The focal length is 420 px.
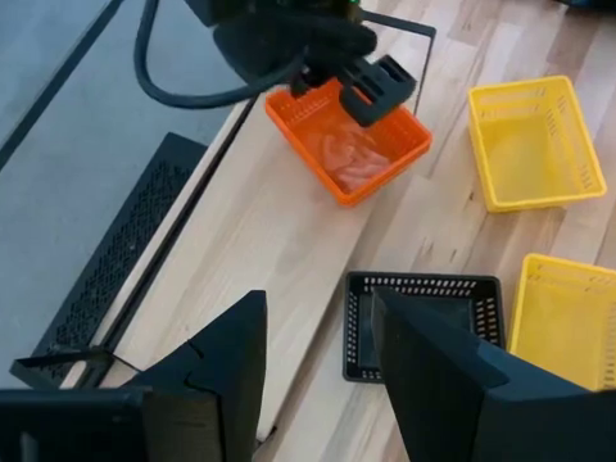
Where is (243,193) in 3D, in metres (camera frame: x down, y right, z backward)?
(-0.046, -0.080, -0.508)

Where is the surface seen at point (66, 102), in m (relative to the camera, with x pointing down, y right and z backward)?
(-0.566, -1.062, -1.748)

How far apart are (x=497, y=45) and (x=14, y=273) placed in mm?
1705

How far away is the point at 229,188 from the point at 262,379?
0.44 metres

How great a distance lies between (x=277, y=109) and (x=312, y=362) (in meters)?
0.29

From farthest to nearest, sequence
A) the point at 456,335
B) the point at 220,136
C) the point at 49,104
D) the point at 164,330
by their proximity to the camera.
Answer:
the point at 49,104 > the point at 220,136 > the point at 164,330 > the point at 456,335

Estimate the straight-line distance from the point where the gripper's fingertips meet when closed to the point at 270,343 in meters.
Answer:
0.36

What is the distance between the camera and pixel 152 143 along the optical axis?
1627 mm

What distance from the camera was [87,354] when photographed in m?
0.45

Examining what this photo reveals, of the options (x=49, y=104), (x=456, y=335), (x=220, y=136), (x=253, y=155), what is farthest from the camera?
(x=49, y=104)

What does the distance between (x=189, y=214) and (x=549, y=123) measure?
468 millimetres

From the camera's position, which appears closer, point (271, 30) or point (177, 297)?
point (271, 30)

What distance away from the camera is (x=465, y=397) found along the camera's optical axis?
6.4 cm

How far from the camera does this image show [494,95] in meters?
0.52

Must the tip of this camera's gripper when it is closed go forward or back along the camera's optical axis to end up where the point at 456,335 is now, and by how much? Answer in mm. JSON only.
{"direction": "back", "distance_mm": 31}

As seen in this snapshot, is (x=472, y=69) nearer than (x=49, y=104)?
Yes

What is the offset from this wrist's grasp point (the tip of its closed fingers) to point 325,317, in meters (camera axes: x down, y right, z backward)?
(0.081, 0.017, -0.376)

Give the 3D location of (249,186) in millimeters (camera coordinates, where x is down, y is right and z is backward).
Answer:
(-55, -73, -511)

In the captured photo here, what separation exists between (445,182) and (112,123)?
156.4cm

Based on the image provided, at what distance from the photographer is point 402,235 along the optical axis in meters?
0.52

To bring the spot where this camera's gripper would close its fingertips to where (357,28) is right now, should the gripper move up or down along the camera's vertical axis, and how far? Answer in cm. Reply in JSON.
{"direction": "up", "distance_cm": 17.1}

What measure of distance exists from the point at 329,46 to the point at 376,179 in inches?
6.39

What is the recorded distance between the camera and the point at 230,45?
0.29 m

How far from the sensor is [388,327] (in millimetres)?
94

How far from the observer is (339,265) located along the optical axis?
46.9 cm

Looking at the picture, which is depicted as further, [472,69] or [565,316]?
[472,69]

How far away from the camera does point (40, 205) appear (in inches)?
62.49
